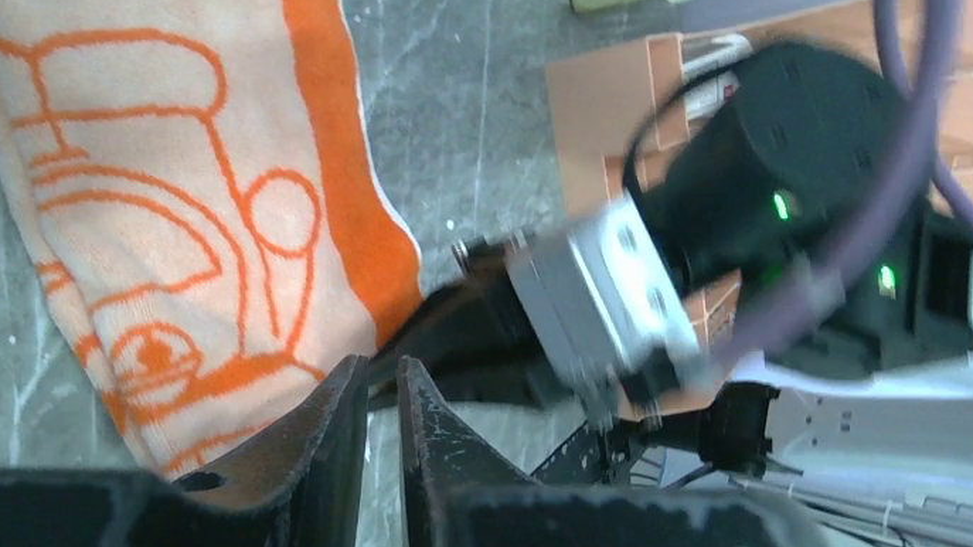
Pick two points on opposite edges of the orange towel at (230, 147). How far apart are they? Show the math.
Real size ≈ 17.6 cm
Edges: (18, 223), (358, 102)
Size in pixels = sqrt((358 - 18)^2 + (223 - 102)^2) = 361 px
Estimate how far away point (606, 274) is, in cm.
16.7
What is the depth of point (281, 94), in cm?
30.1
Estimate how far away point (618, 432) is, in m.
0.605
